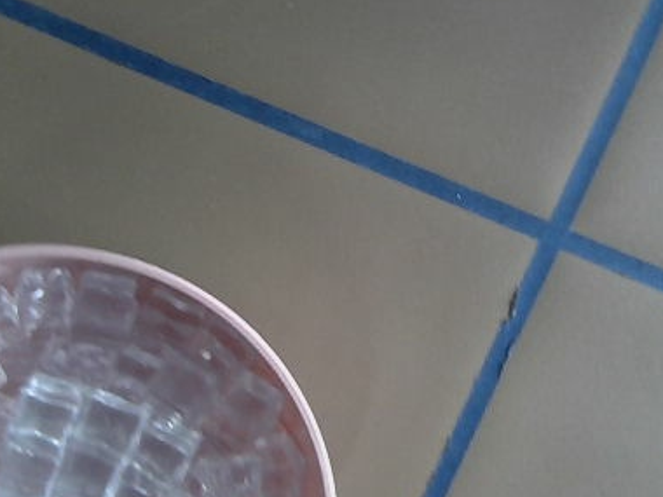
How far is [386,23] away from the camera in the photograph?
36.3cm

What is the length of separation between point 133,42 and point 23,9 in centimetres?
5.1

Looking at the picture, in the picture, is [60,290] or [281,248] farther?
[281,248]

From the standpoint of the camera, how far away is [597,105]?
0.36 meters

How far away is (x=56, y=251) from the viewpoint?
0.907ft

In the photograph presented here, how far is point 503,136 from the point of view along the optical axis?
364 millimetres

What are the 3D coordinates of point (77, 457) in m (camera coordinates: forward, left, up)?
(0.323, 0.100, -0.083)

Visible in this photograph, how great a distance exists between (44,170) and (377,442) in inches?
7.76

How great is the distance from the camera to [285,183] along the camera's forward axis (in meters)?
0.37

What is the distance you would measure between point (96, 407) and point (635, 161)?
0.840ft

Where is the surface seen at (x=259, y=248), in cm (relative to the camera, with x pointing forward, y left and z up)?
(37.1, 3.3, 0.0)

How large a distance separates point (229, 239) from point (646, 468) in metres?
0.22

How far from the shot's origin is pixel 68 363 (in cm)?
32.5

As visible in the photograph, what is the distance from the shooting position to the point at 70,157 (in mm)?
372

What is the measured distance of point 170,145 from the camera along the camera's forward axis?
37.0cm

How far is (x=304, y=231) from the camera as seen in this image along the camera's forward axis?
370mm

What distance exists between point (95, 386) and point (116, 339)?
20mm

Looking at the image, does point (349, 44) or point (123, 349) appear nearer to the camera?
point (123, 349)

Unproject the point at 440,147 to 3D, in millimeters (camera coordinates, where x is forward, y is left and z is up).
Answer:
(365, -50, 46)

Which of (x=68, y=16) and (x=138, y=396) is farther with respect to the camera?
(x=68, y=16)

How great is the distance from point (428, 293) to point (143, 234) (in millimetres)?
133
